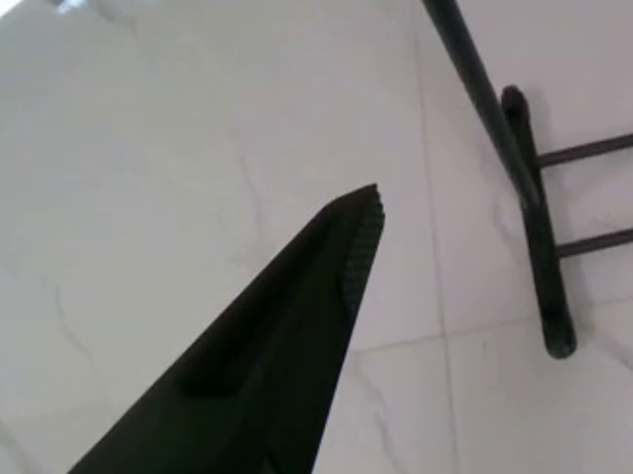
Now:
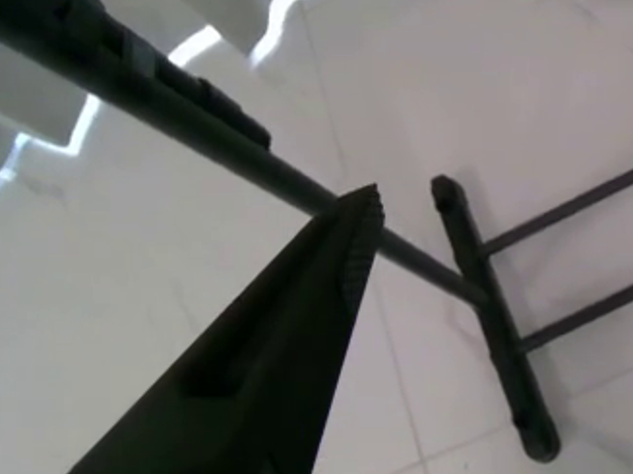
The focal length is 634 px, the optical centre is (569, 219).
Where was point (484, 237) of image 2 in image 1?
[540, 150]
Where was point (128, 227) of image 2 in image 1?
[195, 71]
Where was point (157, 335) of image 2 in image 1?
[206, 174]
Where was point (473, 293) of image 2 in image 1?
[522, 196]
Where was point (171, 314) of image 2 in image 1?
[223, 158]
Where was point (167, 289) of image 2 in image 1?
[223, 135]
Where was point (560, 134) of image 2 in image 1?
[629, 77]
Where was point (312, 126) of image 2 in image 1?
[393, 19]
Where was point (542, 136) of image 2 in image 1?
[612, 75]
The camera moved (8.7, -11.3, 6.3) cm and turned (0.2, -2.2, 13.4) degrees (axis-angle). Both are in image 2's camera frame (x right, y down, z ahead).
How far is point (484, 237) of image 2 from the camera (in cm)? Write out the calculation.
Match in image 1: (540, 150)
Lens distortion: small
With the camera's turn undone = (540, 150) rotated by (-0.2, 2.2, -13.4) degrees = (549, 158)
Parallax in y = 158 - 237 = -79 px
Pixels from centre = 158 - 219 = -61 px
Depth = (focal length × move down - pixels from centre × move ahead) / parallax = (634 × (-11.3) - (-61) × 6.3) / (-79) = (-7164.2 - (-384.3)) / (-79) = -6779.9 / (-79) = 85.8 cm
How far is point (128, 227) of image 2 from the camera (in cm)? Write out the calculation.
Match in image 1: (195, 71)
Lens distortion: small
With the camera's turn undone = (195, 71) rotated by (-0.2, 2.2, -13.4) degrees = (204, 162)
Parallax in x = 204 - 128 = 76 px
Pixels from centre = 204 - 569 = -365 px
Depth = (focal length × move right - pixels from centre × move ahead) / parallax = (634 × 8.7 - (-365) × 6.3) / 76 = (5515.8 - (-2299.5)) / 76 = 7815.3 / 76 = 102.8 cm
